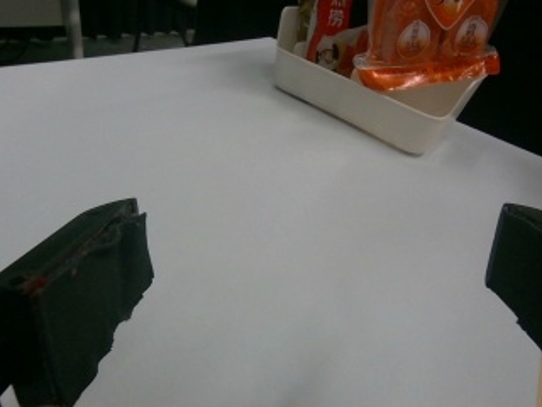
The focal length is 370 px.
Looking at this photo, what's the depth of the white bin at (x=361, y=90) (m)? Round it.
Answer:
That's 0.40 metres.
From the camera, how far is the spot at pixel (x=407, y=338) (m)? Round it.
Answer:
Its depth is about 0.21 metres.
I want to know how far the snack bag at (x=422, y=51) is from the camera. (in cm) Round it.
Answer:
Close to 36 centimetres.
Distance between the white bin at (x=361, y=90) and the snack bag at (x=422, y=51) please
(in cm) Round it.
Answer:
Best guess: 7 centimetres.
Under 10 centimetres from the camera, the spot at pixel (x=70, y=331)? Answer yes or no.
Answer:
Yes.
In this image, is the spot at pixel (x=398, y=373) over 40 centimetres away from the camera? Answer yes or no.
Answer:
No.
